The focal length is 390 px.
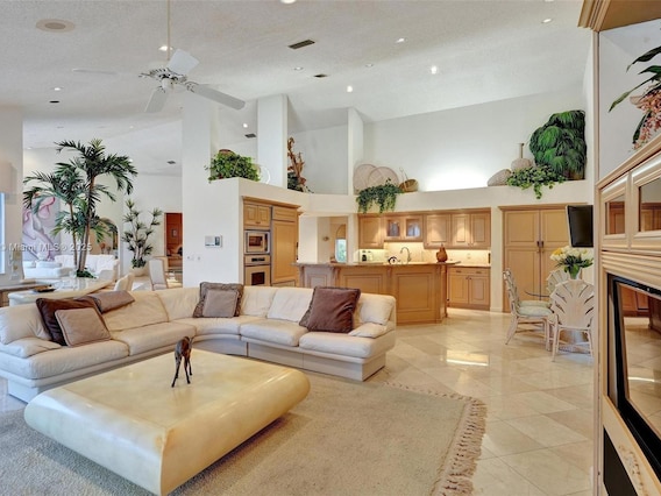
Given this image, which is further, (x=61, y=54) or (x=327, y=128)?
(x=327, y=128)

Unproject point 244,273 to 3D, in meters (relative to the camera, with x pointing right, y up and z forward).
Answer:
(-1.45, -0.42, 6.51)

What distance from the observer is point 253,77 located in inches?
251

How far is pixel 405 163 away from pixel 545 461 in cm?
751

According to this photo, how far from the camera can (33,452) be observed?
250 cm

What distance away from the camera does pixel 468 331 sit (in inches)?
243

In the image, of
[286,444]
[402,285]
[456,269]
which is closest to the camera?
[286,444]

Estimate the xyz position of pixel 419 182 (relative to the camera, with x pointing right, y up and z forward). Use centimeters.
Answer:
(207, 153, 915)

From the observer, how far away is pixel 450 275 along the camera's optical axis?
841 centimetres

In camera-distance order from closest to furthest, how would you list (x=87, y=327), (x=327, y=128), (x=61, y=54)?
(x=87, y=327)
(x=61, y=54)
(x=327, y=128)

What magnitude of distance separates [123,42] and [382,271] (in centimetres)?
466

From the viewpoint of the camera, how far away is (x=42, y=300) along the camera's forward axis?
11.7ft

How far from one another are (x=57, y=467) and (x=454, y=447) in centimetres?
255

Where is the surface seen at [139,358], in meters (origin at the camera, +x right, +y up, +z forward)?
(-1.92, -1.10, 3.81)

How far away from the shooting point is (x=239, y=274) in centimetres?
638

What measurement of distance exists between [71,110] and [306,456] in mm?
6951

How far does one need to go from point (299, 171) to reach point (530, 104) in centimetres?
501

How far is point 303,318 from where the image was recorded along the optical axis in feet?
14.6

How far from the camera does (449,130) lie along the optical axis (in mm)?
8809

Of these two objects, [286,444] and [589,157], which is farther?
[589,157]

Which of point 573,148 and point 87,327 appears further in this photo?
point 573,148

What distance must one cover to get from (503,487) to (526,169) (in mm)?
6501

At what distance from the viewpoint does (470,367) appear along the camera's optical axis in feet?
14.4
